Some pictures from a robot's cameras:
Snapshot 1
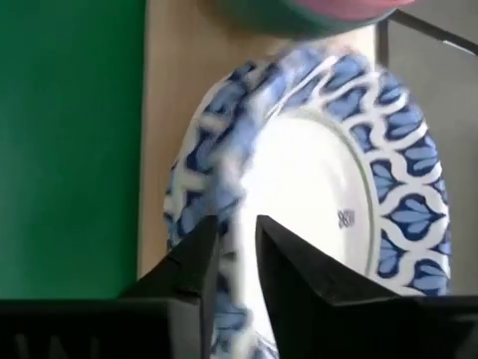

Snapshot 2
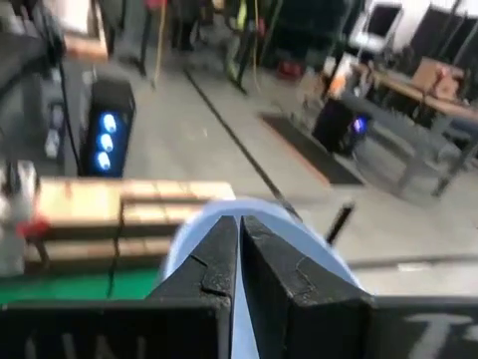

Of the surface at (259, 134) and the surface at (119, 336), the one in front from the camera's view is the surface at (119, 336).
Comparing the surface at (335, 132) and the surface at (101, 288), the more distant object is the surface at (335, 132).
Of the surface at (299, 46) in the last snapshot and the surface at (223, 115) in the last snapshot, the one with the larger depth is the surface at (299, 46) in the last snapshot.
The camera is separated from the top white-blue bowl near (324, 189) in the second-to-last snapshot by 19.8cm.
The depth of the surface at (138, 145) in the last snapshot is 226.5cm.
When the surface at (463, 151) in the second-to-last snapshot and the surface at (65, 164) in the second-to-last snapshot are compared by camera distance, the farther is the surface at (463, 151) in the second-to-last snapshot.
